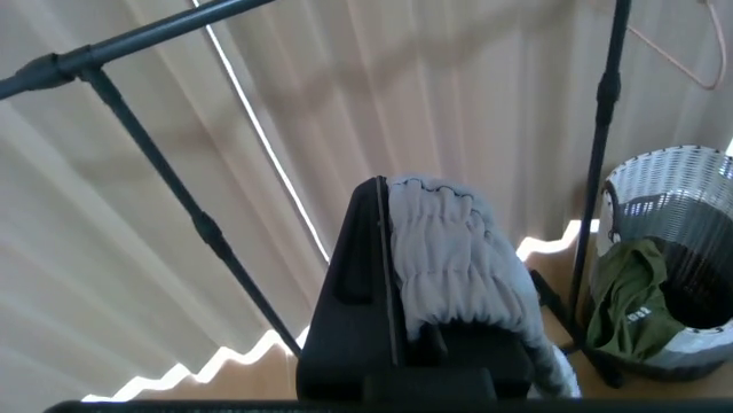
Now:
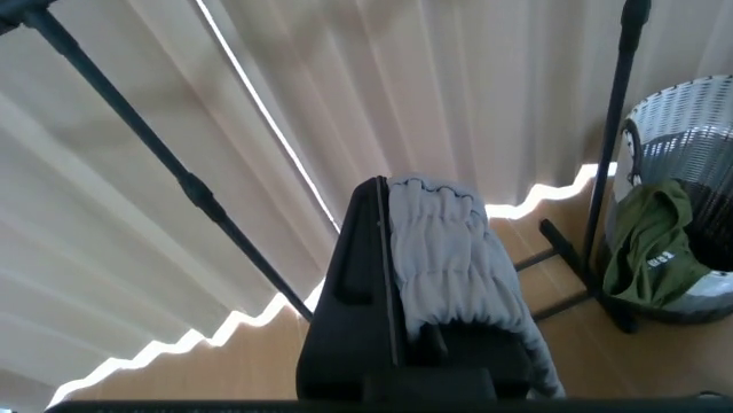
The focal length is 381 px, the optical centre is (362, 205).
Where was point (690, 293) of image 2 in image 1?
[667, 348]
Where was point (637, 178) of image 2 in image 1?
[616, 236]
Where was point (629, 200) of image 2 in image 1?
[609, 256]
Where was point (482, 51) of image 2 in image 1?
[476, 112]
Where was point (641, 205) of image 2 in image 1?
[620, 262]
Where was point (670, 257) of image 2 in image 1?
[647, 312]
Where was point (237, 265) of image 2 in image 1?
[232, 301]
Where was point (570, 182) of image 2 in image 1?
[559, 237]
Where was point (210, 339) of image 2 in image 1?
[196, 374]
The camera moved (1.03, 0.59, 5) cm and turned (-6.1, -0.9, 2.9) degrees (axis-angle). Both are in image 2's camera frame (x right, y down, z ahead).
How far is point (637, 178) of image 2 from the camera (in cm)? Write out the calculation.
Match in image 1: (616, 236)
Lens distortion: small
Corrected for the turn = (616, 236) rotated by (6.1, 0.9, -2.9) degrees = (625, 182)
Shift in x = 625 - 637 = -12 px
Pixels from centre = 625 - 362 = 263 px
Depth = (focal length × move right - pixels from centre × move ahead) / shift = (381 × 1.03 - 263 × 5) / (-12) = (392.43 - 1315) / (-12) = -922.57 / (-12) = 76.9 cm
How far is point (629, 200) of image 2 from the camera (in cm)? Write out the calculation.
Match in image 1: (609, 256)
Lens distortion: small
Corrected for the turn = (609, 256) rotated by (6.1, 0.9, -2.9) degrees = (617, 203)
Shift in x = 617 - 629 = -12 px
Pixels from centre = 617 - 362 = 255 px
Depth = (focal length × move right - pixels from centre × move ahead) / shift = (381 × 1.03 - 255 × 5) / (-12) = (392.43 - 1275) / (-12) = -882.57 / (-12) = 73.5 cm
